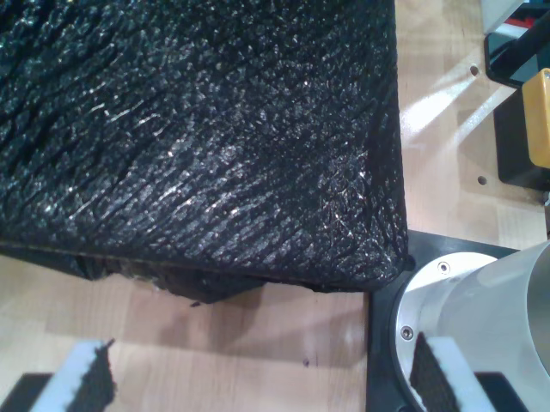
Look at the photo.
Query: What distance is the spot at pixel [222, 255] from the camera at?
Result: Approximately 235 mm.
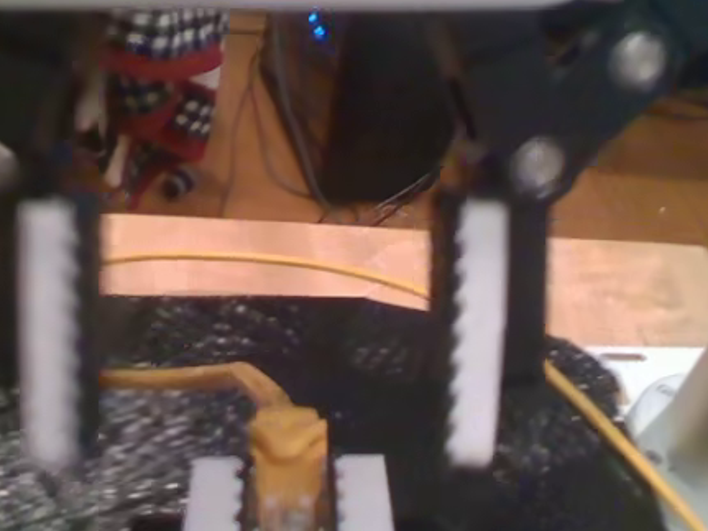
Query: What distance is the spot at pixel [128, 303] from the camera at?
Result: Approximately 519 mm.
